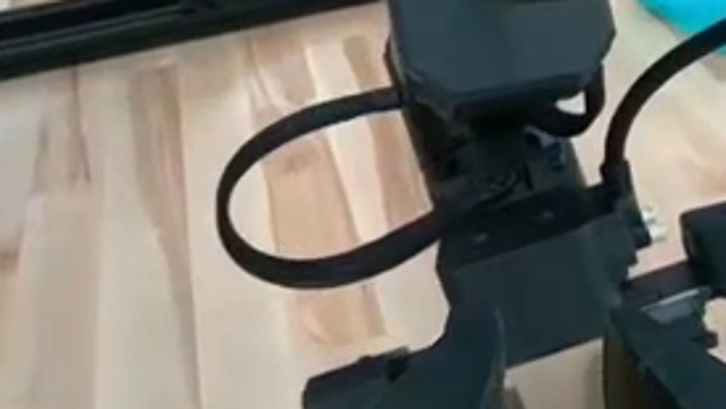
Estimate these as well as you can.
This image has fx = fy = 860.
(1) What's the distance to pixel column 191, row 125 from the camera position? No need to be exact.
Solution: 572 millimetres
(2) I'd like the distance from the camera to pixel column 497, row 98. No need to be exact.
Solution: 230 millimetres
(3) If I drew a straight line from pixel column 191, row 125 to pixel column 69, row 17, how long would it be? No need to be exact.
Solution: 189 millimetres
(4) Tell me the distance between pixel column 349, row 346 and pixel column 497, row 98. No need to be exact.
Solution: 200 millimetres
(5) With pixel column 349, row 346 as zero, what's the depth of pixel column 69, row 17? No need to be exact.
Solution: 290 millimetres
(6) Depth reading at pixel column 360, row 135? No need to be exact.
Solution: 531 millimetres
